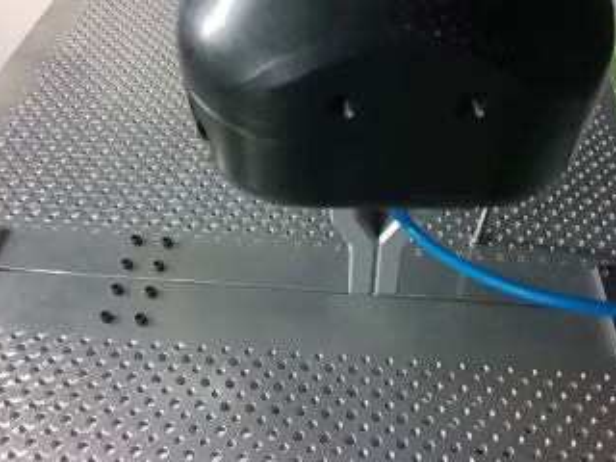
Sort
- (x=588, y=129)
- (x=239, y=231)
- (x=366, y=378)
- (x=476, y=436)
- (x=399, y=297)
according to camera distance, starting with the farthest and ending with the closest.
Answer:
(x=588, y=129) → (x=239, y=231) → (x=399, y=297) → (x=366, y=378) → (x=476, y=436)

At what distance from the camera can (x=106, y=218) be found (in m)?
0.603

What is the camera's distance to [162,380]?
0.480m

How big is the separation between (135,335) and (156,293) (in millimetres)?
46

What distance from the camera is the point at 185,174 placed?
64.7cm

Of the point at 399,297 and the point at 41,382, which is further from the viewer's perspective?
the point at 399,297

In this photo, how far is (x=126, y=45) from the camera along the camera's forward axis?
0.822 meters

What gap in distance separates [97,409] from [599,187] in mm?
544

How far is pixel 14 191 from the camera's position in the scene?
2.064ft

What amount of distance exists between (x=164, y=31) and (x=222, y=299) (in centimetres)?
48.0

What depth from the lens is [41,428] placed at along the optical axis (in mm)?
454

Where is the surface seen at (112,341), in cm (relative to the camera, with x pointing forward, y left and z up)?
(50.7, 16.7, -9.5)

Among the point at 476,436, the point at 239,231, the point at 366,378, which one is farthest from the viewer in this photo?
the point at 239,231

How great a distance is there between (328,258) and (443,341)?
13.6cm

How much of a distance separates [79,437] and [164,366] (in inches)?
3.17

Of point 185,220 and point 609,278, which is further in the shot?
point 185,220

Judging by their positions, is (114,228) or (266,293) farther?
(114,228)

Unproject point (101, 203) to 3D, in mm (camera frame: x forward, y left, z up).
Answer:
(619, 214, 29)

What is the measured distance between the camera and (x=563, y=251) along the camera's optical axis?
0.570 m

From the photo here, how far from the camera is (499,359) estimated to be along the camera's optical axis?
1.605ft

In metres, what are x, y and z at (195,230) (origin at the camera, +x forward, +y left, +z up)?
(0.591, 0.113, 0.001)

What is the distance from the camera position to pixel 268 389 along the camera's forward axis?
0.472 meters

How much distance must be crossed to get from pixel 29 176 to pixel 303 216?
299 millimetres
